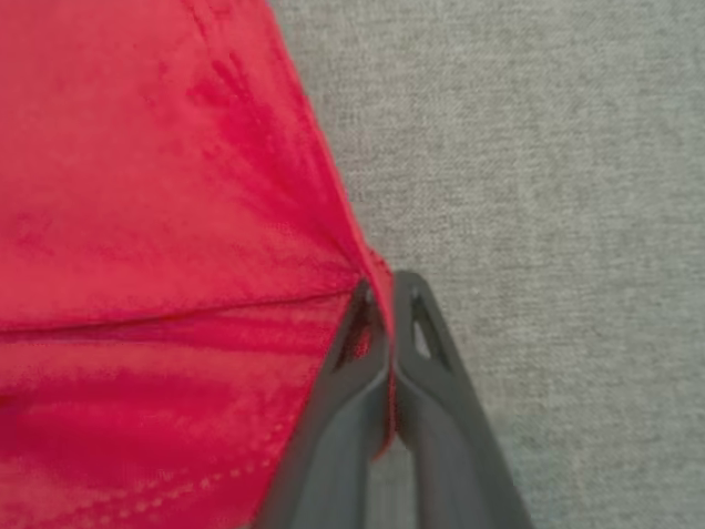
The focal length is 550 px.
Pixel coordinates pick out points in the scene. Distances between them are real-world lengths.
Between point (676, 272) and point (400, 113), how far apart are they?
0.220 feet

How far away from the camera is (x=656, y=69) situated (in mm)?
121

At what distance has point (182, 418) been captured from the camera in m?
0.106

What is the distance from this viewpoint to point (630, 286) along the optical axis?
0.110 metres

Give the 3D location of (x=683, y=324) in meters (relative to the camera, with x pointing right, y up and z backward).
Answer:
(0.067, -0.012, -0.108)

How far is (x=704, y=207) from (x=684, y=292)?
19 millimetres

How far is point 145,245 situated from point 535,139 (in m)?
0.086

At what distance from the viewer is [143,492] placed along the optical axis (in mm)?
105

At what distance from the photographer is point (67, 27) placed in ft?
0.413

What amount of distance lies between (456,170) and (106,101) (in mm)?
79

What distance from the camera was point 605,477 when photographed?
103 mm

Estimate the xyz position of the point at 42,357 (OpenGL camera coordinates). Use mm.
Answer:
(-59, -18, -107)

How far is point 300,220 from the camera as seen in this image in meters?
0.113

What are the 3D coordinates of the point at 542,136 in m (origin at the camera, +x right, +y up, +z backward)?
(0.042, 0.028, -0.118)

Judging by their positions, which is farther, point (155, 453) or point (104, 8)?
point (104, 8)

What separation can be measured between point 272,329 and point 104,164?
5.1cm

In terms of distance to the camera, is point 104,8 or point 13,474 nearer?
point 13,474

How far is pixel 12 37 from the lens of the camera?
0.412ft

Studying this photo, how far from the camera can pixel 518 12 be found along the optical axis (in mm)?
126

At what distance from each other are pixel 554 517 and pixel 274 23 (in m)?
0.117
